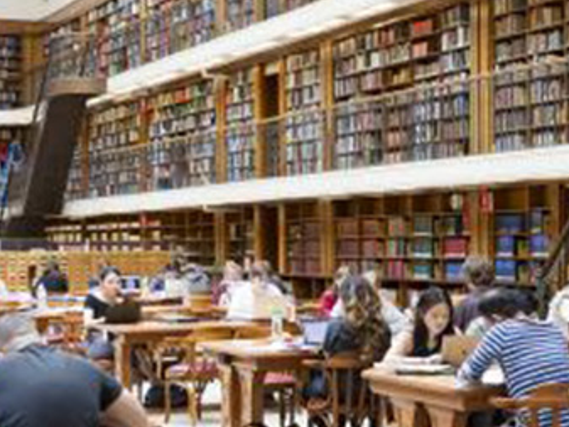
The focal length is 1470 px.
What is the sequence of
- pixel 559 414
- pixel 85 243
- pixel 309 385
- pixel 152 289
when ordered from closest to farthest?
pixel 559 414, pixel 309 385, pixel 152 289, pixel 85 243

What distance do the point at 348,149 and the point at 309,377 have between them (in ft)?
25.8

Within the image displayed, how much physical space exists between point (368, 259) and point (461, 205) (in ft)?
5.97

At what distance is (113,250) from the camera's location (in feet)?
68.7

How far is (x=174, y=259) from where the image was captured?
67.6ft

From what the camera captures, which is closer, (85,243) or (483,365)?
(483,365)

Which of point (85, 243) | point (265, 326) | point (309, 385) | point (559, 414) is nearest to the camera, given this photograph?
point (559, 414)

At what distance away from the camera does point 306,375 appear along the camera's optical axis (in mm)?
8373

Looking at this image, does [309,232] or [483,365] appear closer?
[483,365]

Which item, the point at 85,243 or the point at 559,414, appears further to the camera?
the point at 85,243

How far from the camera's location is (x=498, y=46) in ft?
45.6

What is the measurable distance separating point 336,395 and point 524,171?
4708mm

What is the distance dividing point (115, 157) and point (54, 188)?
2167mm

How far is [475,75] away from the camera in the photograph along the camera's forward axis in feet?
45.4

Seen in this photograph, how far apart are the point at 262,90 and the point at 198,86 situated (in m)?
2.25

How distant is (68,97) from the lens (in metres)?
23.2

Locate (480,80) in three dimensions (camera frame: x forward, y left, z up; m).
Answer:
(13.62, -1.82, 1.24)

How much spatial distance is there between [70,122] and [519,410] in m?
18.7

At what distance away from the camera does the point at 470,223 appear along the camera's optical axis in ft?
47.5

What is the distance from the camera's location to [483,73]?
542 inches

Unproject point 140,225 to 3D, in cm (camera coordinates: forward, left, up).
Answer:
(2299, 221, -18)

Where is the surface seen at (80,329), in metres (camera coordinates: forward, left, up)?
(12.61, 1.71, -0.98)

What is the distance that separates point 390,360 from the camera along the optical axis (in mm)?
6828
